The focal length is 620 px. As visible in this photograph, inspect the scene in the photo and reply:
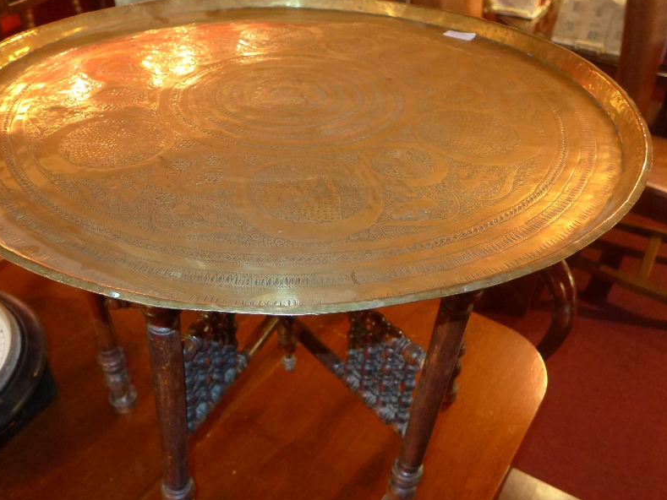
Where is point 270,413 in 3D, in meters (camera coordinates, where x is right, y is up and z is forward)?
(-0.14, -0.36, 1.34)

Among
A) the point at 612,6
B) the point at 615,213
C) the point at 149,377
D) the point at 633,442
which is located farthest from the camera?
the point at 612,6

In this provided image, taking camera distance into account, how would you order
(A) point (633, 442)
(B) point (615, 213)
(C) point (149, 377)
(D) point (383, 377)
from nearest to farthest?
(B) point (615, 213) → (D) point (383, 377) → (C) point (149, 377) → (A) point (633, 442)

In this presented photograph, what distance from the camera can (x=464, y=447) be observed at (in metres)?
1.28

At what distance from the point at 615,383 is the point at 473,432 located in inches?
33.4

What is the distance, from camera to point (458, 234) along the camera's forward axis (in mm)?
739

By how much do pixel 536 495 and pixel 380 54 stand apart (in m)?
1.08

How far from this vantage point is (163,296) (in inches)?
24.2

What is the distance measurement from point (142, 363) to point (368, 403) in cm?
59

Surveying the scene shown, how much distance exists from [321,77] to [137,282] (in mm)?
599

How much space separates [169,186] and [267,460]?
2.24 ft

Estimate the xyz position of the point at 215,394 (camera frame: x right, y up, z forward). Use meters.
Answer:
(-0.21, -0.25, 1.07)

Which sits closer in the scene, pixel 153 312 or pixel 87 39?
pixel 153 312

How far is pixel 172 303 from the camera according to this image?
61cm

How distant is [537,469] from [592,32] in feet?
5.05

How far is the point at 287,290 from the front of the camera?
24.8 inches

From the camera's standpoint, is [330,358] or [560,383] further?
[560,383]

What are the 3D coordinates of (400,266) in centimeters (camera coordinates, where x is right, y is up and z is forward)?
(7, -2, 68)

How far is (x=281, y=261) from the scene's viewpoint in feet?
2.22

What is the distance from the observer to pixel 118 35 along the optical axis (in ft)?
3.96

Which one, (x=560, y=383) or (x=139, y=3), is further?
(x=560, y=383)

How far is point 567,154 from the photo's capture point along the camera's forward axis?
90 cm

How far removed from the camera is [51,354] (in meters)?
1.43
